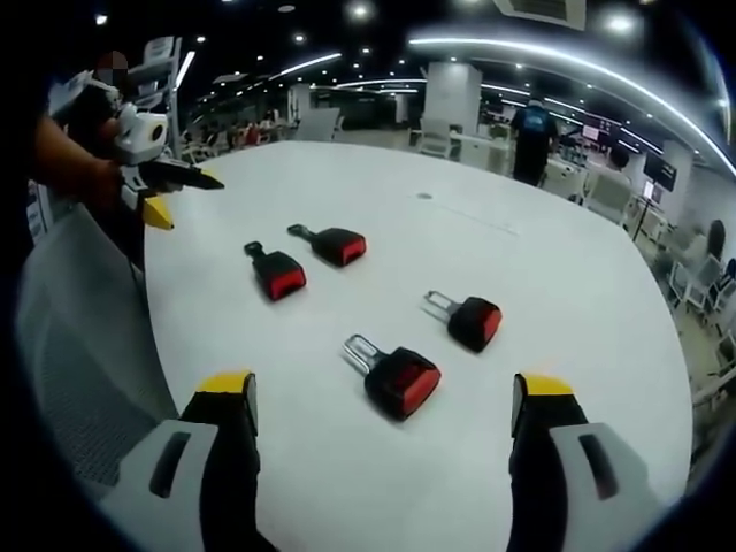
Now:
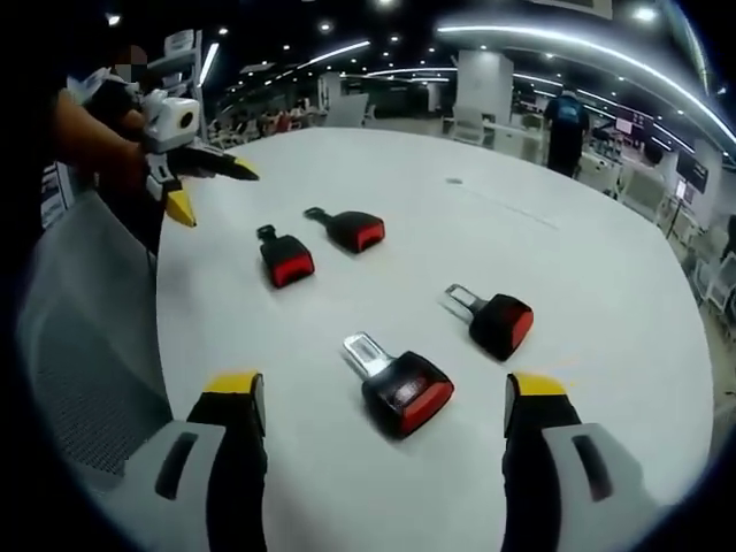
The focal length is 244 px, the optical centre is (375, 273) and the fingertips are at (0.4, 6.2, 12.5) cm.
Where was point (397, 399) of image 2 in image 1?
[397, 387]
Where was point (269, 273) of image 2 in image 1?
[265, 287]
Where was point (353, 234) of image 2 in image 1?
[338, 249]
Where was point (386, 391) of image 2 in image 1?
[388, 381]
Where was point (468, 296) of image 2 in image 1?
[444, 300]
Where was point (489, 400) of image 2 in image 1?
[470, 385]
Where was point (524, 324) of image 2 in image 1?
[494, 321]
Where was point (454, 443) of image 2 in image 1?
[446, 421]
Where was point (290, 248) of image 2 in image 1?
[282, 264]
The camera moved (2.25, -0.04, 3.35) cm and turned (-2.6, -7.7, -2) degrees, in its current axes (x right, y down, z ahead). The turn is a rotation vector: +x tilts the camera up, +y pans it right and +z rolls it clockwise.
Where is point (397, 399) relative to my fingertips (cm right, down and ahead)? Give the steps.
Match in image 1: (397, 387)
Lens distortion: small
Corrected for the turn = (397, 387) rotated by (2.6, 7.7, 2) degrees = (426, 377)
Disparity in x = 426 − 397 = 29 px
Pixels from centre = 426 − 375 = 51 px
Depth = (focal length × move right − pixels from centre × move ahead) ÷ disparity = (244 × 2.25 − 51 × 3.35) ÷ 29 = (549 − 170.85) ÷ 29 = 378.15 ÷ 29 = 13.0 cm
Right of the camera ≈ 1.3 cm
Down from the camera ≈ 7.5 cm
From the fingertips = (right, down, depth) − fingertips = (1.3, 7.5, 13.0) − (0.4, 6.2, 12.5) = (0.9, 1.3, 0.5) cm
Between the fingers? maybe
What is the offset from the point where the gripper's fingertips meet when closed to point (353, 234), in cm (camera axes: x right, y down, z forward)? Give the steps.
Match in image 1: (338, 249)
Lens distortion: small
Corrected for the turn = (338, 249) rotated by (2.6, 7.7, 2) degrees = (372, 237)
Disparity in x = 372 − 353 = 19 px
Pixels from centre = 372 − 375 = -3 px
Depth = (focal length × move right − pixels from centre × move ahead) ÷ disparity = (244 × 2.25 − (-3) × 3.35) ÷ 19 = (549 − (-10.05)) ÷ 19 = 559.05 ÷ 19 = 29.4 cm
Right of the camera = (x − centre x) × depth ÷ focal length = (353 − 375) × 29.4 ÷ 244 = -2.7 cm
Down from the camera = (y − centre y) × depth ÷ focal length = (234 − 273) × 29.4 ÷ 244 = -4.7 cm
From the fingertips = (right, down, depth) − fingertips = (-2.7, -4.7, 29.4) − (0.4, 6.2, 12.5) = (-3.1, -10.9, 16.9) cm
Between the fingers? no
